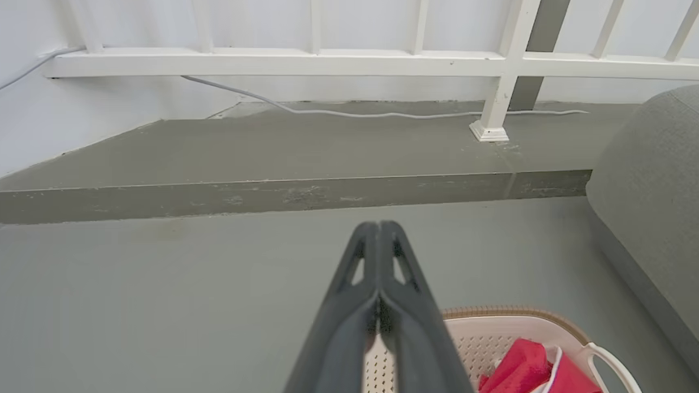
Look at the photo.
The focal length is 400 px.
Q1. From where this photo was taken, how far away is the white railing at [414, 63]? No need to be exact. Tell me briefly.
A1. Roughly 30 in from the viewpoint.

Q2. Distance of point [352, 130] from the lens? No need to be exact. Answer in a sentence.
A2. Point [352, 130] sits about 36 in away.

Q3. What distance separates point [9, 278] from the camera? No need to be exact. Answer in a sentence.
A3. It's 25 in away.

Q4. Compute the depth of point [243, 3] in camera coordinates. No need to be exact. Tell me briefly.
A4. Roughly 35 in from the viewpoint.

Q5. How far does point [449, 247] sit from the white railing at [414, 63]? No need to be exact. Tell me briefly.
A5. Around 14 in.

